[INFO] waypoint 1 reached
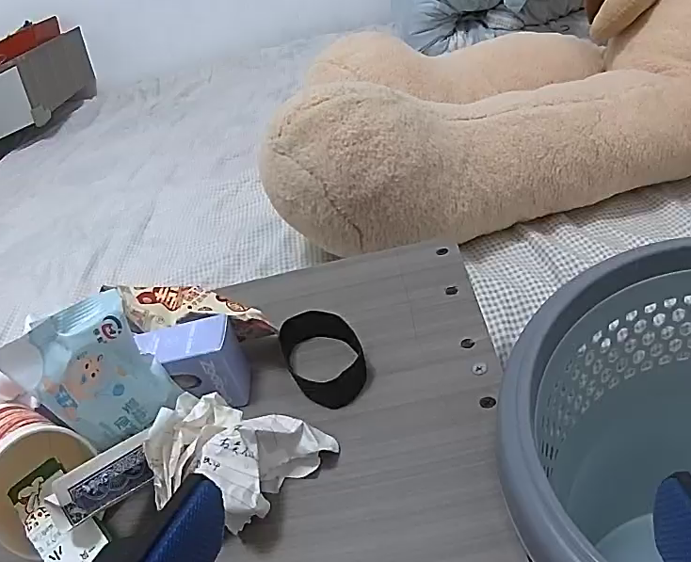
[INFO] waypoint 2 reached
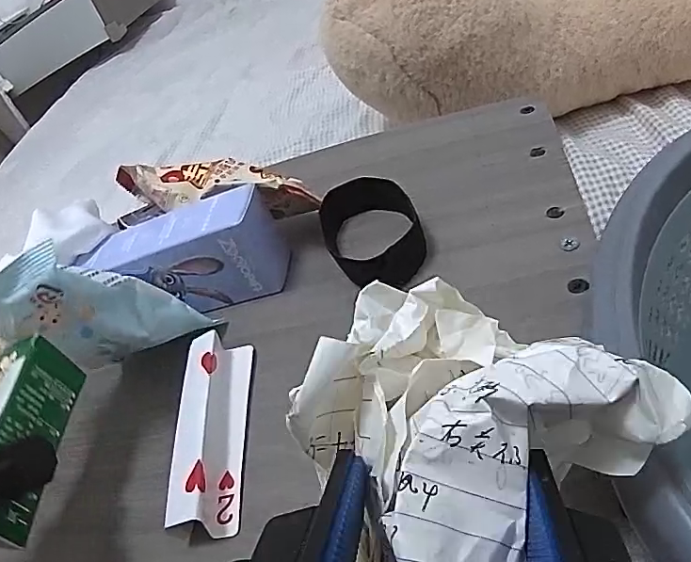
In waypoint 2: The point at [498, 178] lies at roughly 27.2 cm from the camera.
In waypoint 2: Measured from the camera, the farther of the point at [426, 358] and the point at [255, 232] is the point at [255, 232].
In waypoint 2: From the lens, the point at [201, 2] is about 159.3 cm away.
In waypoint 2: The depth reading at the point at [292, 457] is 20.2 cm.
